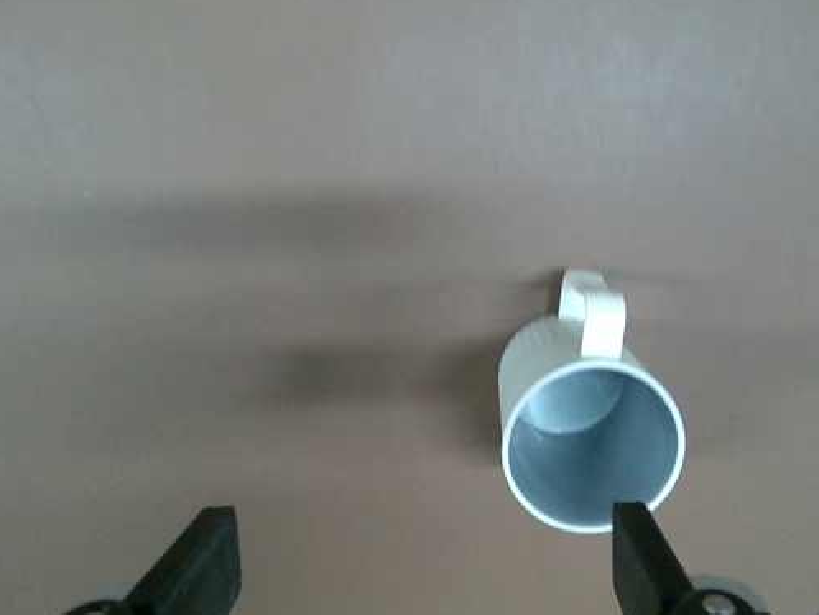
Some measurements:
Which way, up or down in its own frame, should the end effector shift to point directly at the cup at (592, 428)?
down
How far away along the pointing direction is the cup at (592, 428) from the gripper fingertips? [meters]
0.188m
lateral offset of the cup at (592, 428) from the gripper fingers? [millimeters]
right 82mm
